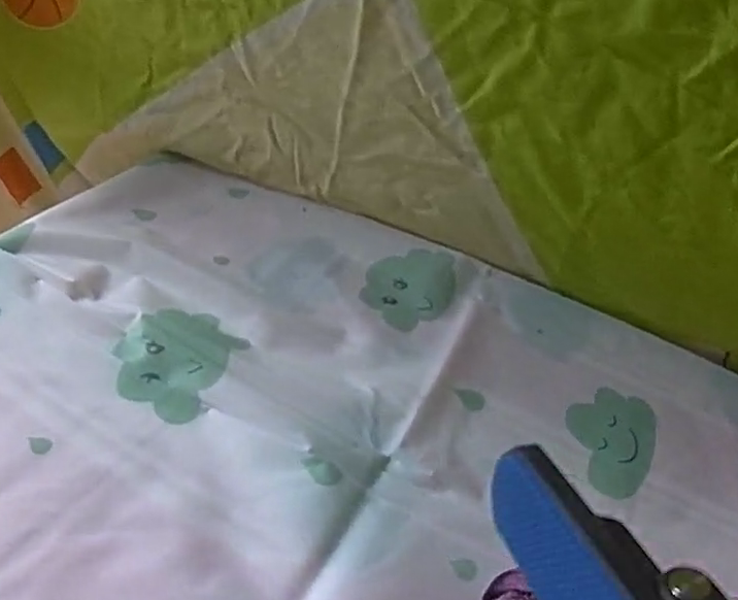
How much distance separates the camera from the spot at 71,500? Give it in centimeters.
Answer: about 16.9cm
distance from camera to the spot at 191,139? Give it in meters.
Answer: about 0.353m
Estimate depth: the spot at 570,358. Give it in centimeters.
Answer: about 29.3cm
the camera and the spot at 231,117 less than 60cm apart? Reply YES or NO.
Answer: YES
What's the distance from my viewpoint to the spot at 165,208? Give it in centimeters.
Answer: about 32.0cm
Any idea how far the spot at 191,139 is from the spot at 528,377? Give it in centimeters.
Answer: about 23.1cm
